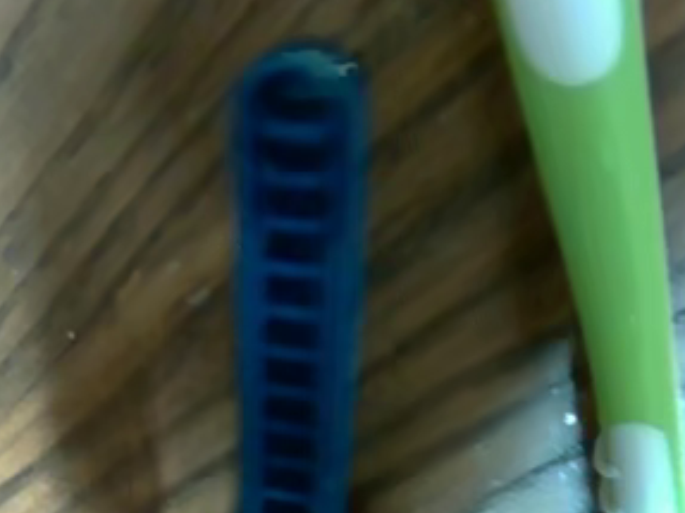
the spot at <332, 118> z-depth = 0.065 m.
green toothbrush pixel = <605, 177>
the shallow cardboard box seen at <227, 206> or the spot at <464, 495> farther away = Not in view.
the spot at <206, 227>–the spot at <17, 230> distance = 0.022 m.
blue ribbed handle (x, y) = <292, 344>
